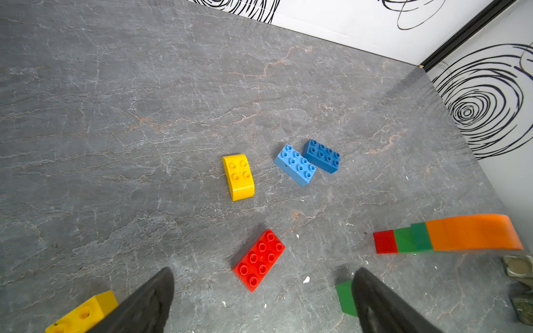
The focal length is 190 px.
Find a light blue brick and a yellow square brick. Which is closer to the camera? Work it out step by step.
Light blue brick: at (289, 160), depth ≈ 29.6 cm
Yellow square brick: at (236, 162), depth ≈ 26.4 cm
Depths: 26.4 < 29.6
Closer to the camera: yellow square brick
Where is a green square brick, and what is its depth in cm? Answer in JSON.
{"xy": [420, 235], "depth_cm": 24.3}
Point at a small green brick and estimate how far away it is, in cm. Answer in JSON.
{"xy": [343, 288], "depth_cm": 25.4}
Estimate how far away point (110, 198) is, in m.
0.215
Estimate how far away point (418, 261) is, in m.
0.329
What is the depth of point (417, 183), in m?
0.411
